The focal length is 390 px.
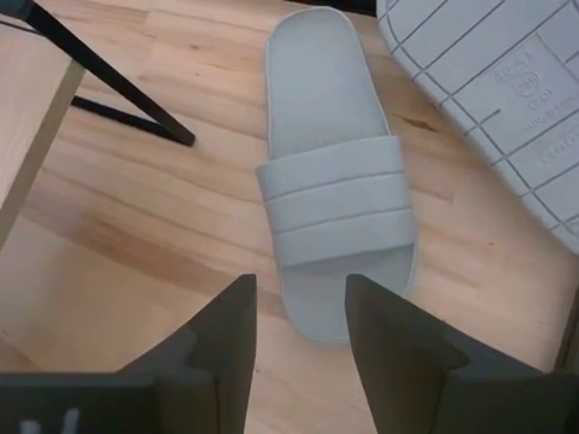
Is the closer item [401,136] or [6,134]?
[6,134]

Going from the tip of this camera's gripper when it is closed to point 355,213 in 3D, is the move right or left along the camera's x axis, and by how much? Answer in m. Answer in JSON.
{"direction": "right", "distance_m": 0.036}

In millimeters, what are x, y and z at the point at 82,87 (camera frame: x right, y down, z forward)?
(-210, -131, 384)

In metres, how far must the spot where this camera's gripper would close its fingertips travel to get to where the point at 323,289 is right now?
0.168

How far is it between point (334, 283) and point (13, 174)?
20.7 centimetres

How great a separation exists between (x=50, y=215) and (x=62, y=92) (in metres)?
0.195

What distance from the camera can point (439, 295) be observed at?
0.933 feet

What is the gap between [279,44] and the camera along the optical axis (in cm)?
30.8

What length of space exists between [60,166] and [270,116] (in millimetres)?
221

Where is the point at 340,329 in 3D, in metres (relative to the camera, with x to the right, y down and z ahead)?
(0.034, 0.076, 0.265)

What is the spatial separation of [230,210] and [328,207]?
0.106 m

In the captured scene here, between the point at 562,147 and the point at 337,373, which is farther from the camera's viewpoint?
the point at 337,373

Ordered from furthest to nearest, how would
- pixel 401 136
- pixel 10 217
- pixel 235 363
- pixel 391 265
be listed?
1. pixel 401 136
2. pixel 391 265
3. pixel 10 217
4. pixel 235 363

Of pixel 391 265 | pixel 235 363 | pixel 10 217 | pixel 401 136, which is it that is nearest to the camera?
pixel 235 363

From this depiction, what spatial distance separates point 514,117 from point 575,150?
0.123 ft

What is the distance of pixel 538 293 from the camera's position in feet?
0.897

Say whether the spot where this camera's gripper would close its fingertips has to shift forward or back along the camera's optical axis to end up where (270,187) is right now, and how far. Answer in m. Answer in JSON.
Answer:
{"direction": "forward", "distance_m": 0.151}

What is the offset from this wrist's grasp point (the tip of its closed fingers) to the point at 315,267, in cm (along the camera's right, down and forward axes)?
(1.3, 1.6, 16.4)

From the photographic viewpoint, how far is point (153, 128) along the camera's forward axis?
1.174 feet

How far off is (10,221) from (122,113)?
0.614 ft

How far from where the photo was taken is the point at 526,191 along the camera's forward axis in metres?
0.243

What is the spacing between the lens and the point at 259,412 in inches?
11.44

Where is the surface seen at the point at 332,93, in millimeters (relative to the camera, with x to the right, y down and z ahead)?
(32, -94, 299)

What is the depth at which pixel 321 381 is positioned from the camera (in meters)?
0.287

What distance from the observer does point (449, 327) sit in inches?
2.96

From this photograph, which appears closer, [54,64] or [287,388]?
[54,64]

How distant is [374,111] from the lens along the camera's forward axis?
11.52 inches
